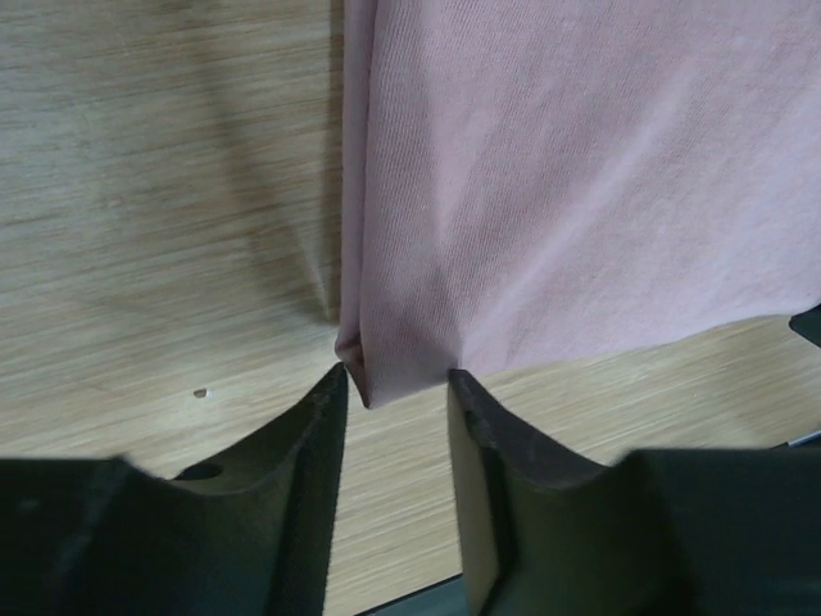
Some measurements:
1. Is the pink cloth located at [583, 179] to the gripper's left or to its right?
Right
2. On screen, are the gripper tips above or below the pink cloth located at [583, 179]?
Below
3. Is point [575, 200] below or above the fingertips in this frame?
Above
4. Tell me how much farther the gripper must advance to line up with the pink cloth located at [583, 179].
About 0.027 m
